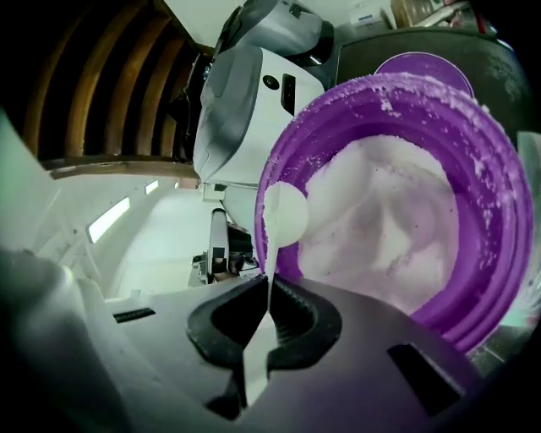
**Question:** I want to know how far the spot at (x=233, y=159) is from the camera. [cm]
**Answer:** Around 33.2 centimeters.

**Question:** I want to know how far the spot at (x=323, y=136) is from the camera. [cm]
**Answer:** Around 8.9 centimeters.

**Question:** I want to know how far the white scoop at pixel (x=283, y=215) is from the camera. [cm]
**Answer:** Around 10.3 centimeters.

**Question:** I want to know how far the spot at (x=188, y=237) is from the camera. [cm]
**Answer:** Around 230.7 centimeters.

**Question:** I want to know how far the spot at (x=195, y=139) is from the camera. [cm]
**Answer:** Around 37.1 centimeters.

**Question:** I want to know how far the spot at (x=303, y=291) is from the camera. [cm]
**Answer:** Around 7.3 centimeters.

